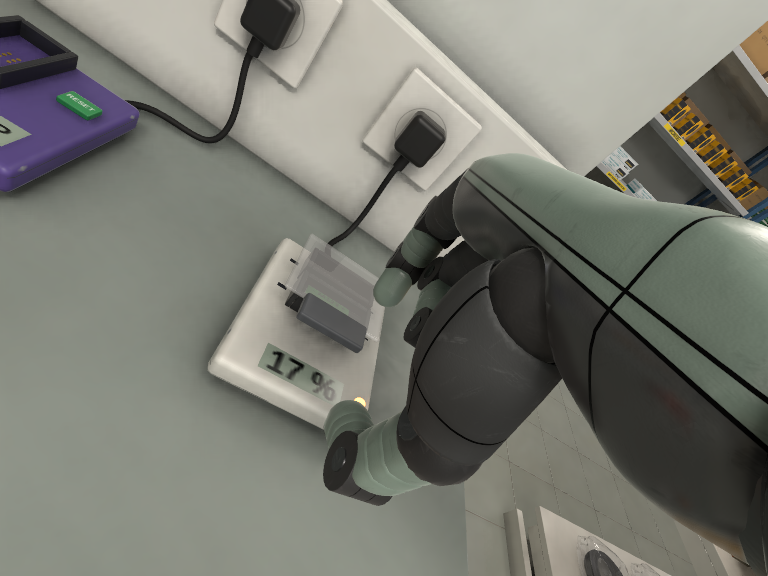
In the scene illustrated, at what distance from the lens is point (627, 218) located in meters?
0.076

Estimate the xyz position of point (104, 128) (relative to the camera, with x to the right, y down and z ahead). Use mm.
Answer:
(-202, -115, 287)

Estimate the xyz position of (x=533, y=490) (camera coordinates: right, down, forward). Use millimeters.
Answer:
(662, 896, 1761)

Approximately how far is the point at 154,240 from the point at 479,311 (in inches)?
10.62

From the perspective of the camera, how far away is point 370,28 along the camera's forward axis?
1.126 feet

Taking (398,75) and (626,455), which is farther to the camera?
(398,75)

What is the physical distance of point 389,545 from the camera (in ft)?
0.833

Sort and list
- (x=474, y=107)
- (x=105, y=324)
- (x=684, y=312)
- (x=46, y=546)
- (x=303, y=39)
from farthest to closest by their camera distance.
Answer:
(x=474, y=107) → (x=303, y=39) → (x=105, y=324) → (x=46, y=546) → (x=684, y=312)

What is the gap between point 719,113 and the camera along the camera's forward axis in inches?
111.78

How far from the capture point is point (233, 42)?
36.1 centimetres

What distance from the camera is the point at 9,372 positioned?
189mm

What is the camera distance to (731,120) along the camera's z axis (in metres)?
2.858

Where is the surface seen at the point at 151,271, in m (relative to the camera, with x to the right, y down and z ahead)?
(-0.156, -0.011, 0.268)

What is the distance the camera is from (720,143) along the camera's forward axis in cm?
259.4

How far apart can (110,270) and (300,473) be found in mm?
174

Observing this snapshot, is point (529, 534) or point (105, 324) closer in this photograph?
point (105, 324)

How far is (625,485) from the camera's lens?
229.9 centimetres

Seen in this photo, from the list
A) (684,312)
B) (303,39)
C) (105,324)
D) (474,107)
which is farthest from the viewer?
(474,107)

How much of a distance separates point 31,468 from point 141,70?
1.204 ft

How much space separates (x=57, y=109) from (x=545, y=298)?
1.111 feet

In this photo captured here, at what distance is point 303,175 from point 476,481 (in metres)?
1.518

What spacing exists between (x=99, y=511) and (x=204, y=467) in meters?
0.048

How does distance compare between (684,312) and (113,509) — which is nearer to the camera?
(684,312)
